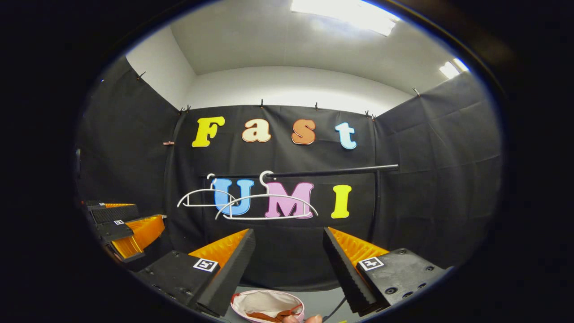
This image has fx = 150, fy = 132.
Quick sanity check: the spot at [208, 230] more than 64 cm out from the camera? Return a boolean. true
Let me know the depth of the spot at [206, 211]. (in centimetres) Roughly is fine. 88 cm
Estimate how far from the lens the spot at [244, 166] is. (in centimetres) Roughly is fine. 100 cm
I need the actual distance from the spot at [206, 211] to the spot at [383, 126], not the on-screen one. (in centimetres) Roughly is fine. 175 cm
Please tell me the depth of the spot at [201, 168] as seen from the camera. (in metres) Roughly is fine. 0.96 m
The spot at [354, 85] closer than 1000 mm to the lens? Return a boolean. false
